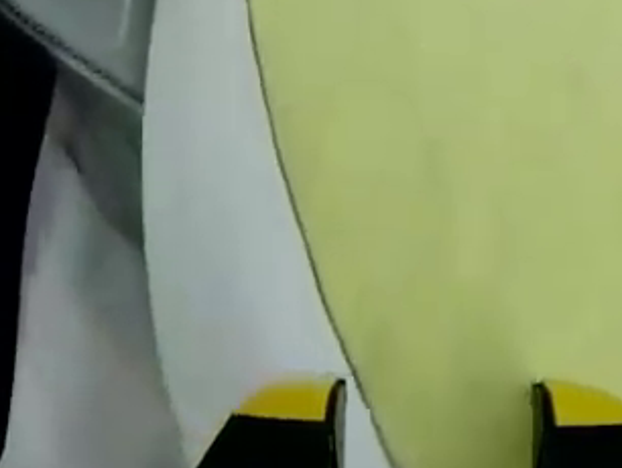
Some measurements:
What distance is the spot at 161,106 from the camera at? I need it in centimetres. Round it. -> About 18cm.
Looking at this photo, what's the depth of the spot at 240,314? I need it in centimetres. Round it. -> Approximately 14cm.
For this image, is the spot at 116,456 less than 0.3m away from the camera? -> yep
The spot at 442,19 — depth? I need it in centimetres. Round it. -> The camera is 17cm from the spot at 442,19.
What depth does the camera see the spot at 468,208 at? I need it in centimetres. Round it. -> Maybe 13cm.
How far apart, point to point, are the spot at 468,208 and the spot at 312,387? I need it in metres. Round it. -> Approximately 0.08m.
